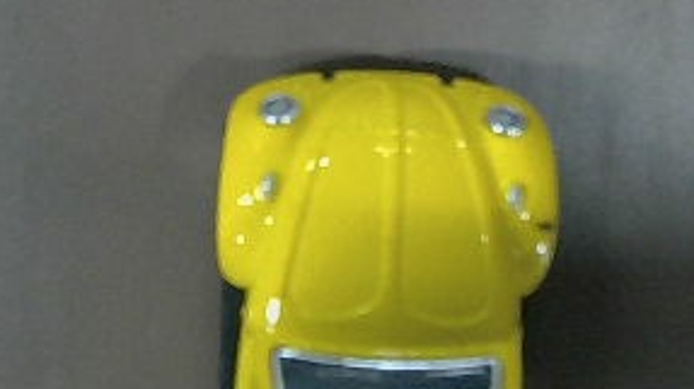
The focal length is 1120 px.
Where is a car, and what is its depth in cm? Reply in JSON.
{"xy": [388, 189], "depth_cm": 15.0}
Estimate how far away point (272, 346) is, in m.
0.147
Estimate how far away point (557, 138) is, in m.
0.177
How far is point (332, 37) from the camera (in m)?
0.173
